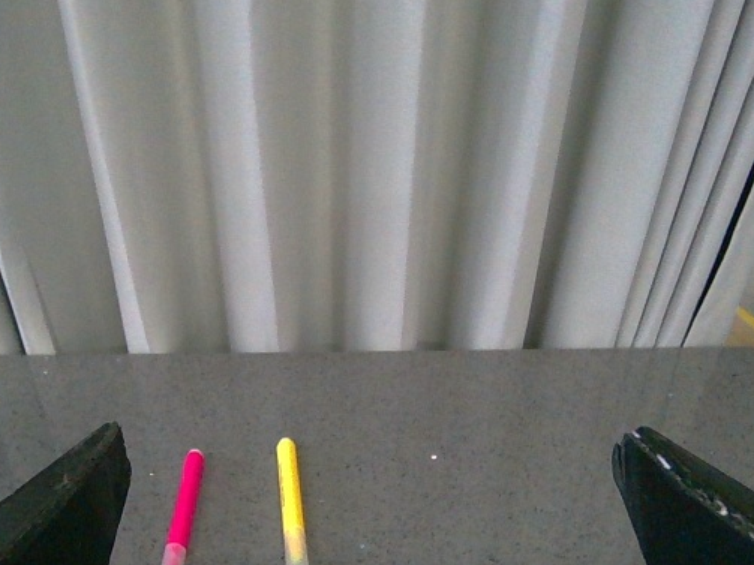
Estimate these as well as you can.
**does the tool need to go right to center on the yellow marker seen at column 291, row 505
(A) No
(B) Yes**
(A)

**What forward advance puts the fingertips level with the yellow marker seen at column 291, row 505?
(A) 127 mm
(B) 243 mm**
(B)

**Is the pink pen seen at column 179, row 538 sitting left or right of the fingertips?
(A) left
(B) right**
(A)

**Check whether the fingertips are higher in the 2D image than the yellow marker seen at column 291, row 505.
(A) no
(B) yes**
(B)

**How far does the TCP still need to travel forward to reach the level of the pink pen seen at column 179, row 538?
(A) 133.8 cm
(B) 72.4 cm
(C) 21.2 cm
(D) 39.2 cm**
(C)

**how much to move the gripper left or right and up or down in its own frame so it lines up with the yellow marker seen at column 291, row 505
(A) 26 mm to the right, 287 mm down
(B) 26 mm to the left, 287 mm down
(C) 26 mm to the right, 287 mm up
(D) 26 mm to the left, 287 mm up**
(B)

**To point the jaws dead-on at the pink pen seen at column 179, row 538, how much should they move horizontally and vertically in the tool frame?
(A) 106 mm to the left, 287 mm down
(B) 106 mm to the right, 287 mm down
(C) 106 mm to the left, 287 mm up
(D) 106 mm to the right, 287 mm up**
(A)

